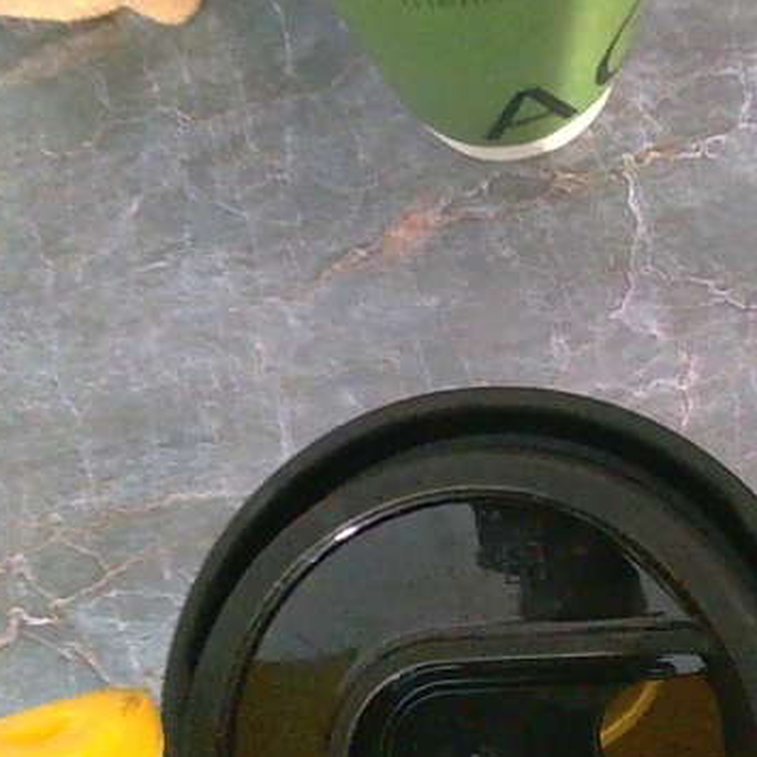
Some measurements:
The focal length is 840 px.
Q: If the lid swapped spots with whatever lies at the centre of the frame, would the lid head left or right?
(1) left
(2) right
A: (1)
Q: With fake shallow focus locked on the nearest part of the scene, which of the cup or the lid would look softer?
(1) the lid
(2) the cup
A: (2)
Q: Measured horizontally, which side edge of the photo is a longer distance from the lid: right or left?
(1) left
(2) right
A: (1)
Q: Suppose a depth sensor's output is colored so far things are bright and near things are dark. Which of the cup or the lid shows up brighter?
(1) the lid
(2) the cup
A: (2)
